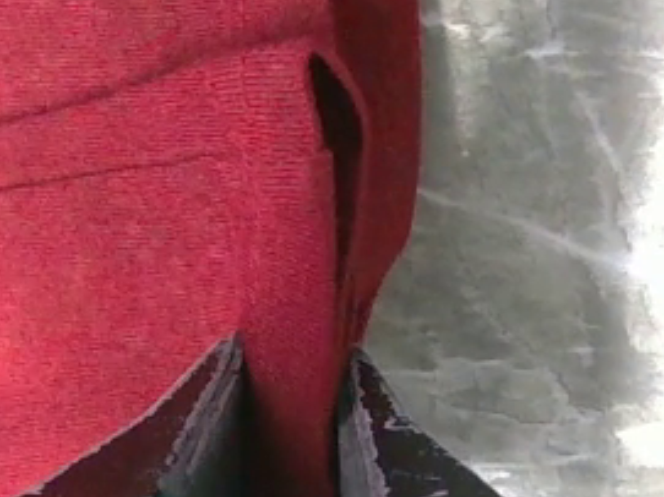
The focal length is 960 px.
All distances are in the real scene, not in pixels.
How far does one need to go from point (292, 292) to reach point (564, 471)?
50 millimetres

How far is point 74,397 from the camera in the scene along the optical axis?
0.554 feet

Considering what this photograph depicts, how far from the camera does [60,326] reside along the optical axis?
0.167 metres

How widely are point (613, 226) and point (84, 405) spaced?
3.73 inches

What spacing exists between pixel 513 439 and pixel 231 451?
0.054m

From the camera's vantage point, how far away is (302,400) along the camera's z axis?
0.140 m

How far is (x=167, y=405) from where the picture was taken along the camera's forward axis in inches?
4.46

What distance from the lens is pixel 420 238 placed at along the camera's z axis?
146 millimetres

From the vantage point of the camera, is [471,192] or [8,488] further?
[8,488]

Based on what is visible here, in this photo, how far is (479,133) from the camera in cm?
13.9

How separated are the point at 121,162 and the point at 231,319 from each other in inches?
1.24

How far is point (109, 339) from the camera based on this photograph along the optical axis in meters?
0.164

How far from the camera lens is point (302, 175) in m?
0.138

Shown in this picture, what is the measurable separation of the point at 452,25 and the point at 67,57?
2.52 inches

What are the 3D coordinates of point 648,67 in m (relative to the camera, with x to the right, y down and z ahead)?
(0.043, -0.025, 0.130)

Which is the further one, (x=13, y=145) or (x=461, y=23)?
(x=13, y=145)

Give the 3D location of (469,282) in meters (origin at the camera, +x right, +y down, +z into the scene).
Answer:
(0.021, 0.005, 0.145)

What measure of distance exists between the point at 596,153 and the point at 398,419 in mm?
51

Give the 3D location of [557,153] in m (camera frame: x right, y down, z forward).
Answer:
(0.032, -0.014, 0.136)

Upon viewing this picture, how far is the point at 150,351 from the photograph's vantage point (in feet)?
0.532
